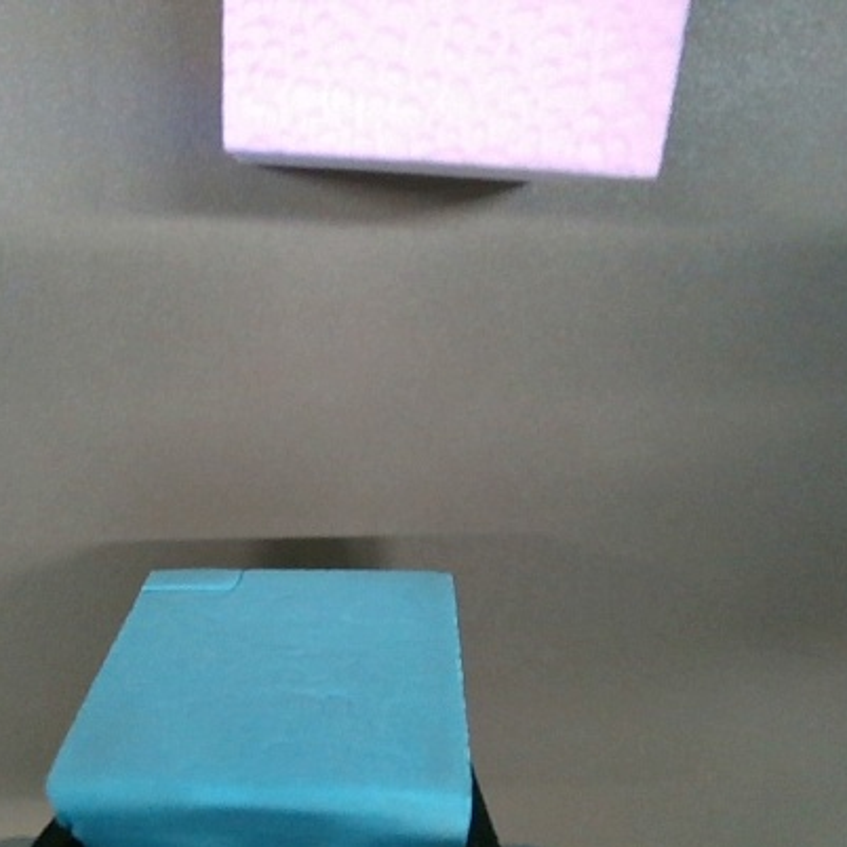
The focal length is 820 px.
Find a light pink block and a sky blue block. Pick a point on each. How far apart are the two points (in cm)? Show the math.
Light pink block: pixel (500, 89), depth ~ 10.3 cm
Sky blue block: pixel (260, 778), depth ~ 12.1 cm
Difference in the image plane ~ 9.9 cm
Depth difference = 12.1 - 10.3 = 1.8 cm
Distance = sqrt(difference in the image plane**2 + depth difference**2) = sqrt(9.9**2 + 1.8**2) = 10.1 cm
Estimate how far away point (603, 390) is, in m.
0.179
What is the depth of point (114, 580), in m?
0.192
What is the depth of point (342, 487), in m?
0.185
